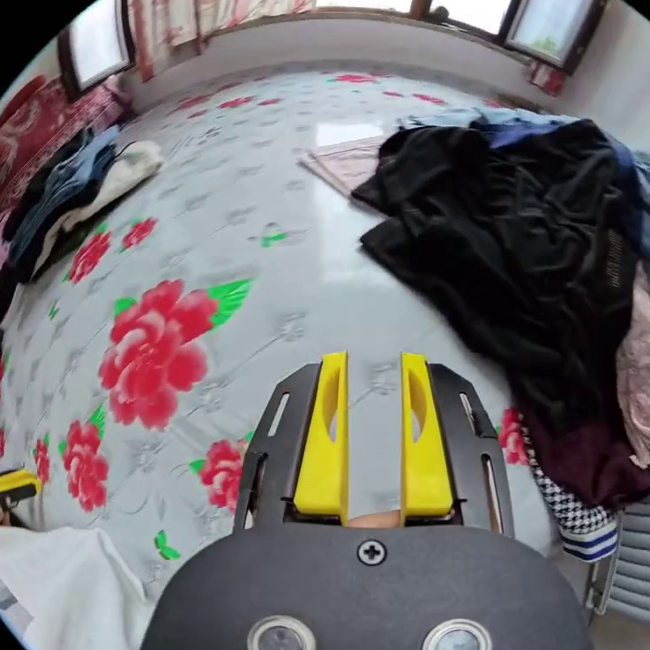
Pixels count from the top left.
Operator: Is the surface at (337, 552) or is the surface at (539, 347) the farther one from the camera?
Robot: The surface at (539, 347), it's more distant.
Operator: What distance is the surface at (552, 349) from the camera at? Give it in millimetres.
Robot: Somewhere near 228 mm.
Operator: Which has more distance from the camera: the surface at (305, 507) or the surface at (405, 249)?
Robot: I'd go with the surface at (405, 249).
